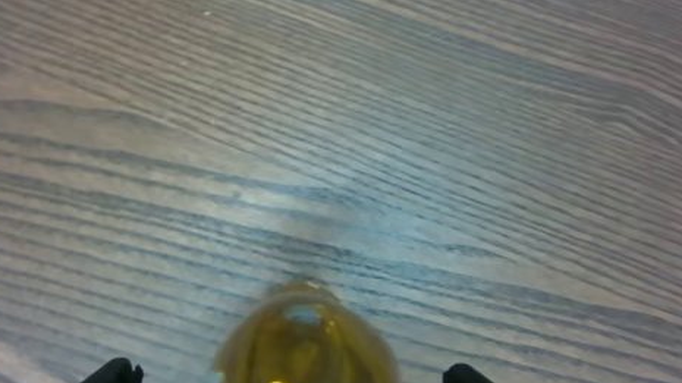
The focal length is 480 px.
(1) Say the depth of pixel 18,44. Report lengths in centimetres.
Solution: In this image, the depth of pixel 18,44 is roughly 22.2 centimeters.
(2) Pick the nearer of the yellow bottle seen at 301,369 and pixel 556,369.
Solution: From the camera's viewpoint, the closer of the yellow bottle seen at 301,369 and pixel 556,369 is the yellow bottle seen at 301,369.
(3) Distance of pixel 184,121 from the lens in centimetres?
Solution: Pixel 184,121 is at a depth of 22.2 centimeters.
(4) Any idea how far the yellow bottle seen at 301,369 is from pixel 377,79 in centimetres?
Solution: The distance of the yellow bottle seen at 301,369 from pixel 377,79 is about 13.7 centimeters.
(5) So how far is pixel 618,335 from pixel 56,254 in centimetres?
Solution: The distance from pixel 618,335 to pixel 56,254 is 25.8 centimeters.
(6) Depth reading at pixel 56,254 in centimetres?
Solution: The depth at pixel 56,254 is 20.6 centimeters.
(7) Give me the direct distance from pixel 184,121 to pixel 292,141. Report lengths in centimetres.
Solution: In the real scene, pixel 184,121 and pixel 292,141 are separated by 5.3 centimeters, point to point.
